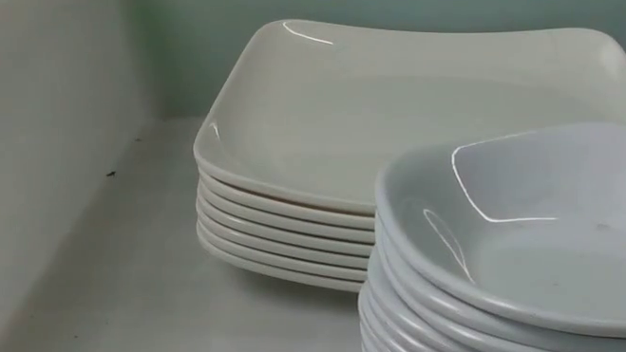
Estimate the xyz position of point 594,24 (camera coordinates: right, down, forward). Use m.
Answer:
(0.186, -0.101, 0.564)

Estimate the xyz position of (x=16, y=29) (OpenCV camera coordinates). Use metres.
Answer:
(-0.139, -0.068, 0.432)

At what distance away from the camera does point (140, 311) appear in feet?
1.343

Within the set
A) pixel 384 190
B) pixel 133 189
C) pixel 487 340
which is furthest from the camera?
pixel 133 189

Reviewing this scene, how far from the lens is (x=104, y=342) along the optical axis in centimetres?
38.8

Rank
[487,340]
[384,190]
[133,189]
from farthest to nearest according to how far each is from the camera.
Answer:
1. [133,189]
2. [384,190]
3. [487,340]

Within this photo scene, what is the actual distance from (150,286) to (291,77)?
0.156 m

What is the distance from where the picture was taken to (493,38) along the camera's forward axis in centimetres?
55.5

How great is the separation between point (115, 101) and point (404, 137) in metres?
0.190

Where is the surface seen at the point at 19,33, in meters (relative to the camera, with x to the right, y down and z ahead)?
(-0.139, -0.067, 0.436)

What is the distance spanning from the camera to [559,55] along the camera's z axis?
53.3 centimetres

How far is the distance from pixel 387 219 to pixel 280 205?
0.123 m

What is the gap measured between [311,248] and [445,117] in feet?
0.492

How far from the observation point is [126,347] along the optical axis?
385 mm

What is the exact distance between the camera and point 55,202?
0.462 m

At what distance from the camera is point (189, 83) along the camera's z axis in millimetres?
613

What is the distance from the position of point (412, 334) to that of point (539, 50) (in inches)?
13.58

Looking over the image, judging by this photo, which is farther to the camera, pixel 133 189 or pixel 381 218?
pixel 133 189

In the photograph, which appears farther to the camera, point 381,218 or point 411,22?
point 411,22

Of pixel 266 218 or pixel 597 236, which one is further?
pixel 266 218

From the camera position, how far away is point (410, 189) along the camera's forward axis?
0.913ft

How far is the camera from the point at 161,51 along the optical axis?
1.984 feet
